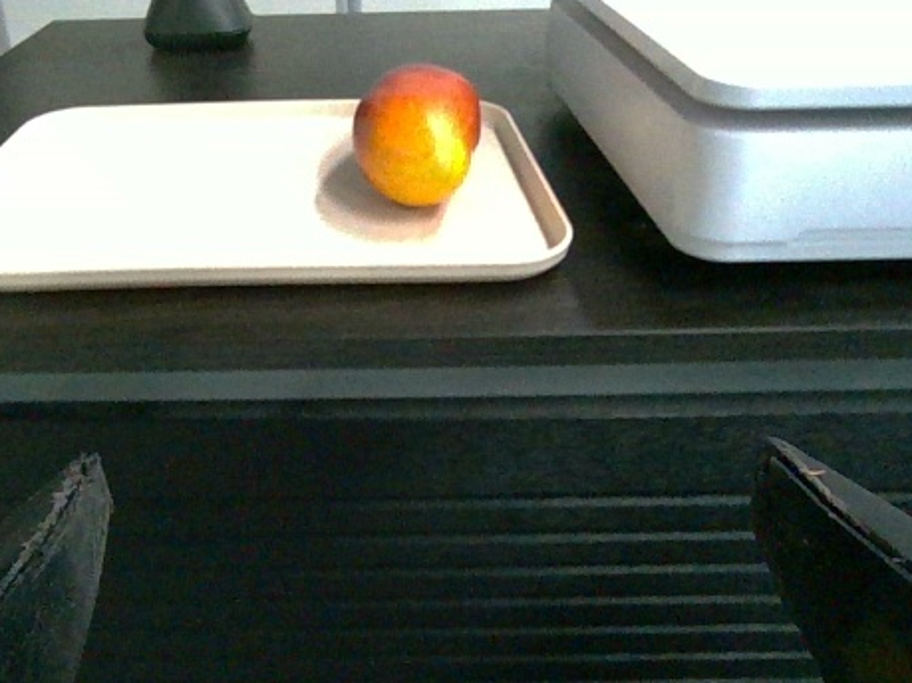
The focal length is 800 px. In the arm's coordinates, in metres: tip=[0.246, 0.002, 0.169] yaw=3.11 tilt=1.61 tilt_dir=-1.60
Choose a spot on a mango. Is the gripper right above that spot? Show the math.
Mango: pixel (416, 134)
Spot straight below the gripper: below the image
Offset right in the image ≈ 0.020 m
Offset up in the image ≈ 0.288 m
Image right, in the arm's axes = (cos(yaw), sin(yaw)) = (cos(3.11), sin(3.11)) = (-1.000, 0.032)
Image up, in the arm's axes = (-sin(yaw), cos(yaw)) = (-0.032, -1.000)
Move = offset right * image right + offset up * image up = 0.020 * (-1.000, 0.032) + 0.288 * (-0.032, -1.000) = (-0.029, -0.287) m
Target = tip + move = (0.246, 0.002) + (-0.029, -0.287) = (0.217, -0.285) m
Distance to move = sqrt((-0.029)^2 + (-0.287)^2) = 0.288 m
Lined up (within 0.02 m)? 0.288 >= 0.02, so no
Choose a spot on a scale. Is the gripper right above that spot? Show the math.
Scale: pixel (773, 132)
Spot straight below the gripper: below the image
Offset right in the image ≈ 0.147 m
Offset up in the image ≈ 0.211 m
Image right, in the arm's axes = (cos(yaw), sin(yaw)) = (cos(3.11), sin(3.11)) = (-1.000, 0.032)
Image up, in the arm's axes = (-sin(yaw), cos(yaw)) = (-0.032, -1.000)
Move = offset right * image right + offset up * image up = 0.147 * (-1.000, 0.032) + 0.211 * (-0.032, -1.000) = (-0.154, -0.206) m
Target = tip + move = (0.246, 0.002) + (-0.154, -0.206) = (0.092, -0.204) m
Distance to move = sqrt((-0.154)^2 + (-0.206)^2) = 0.257 m
Lined up (within 0.02 m)? 0.257 >= 0.02, so no
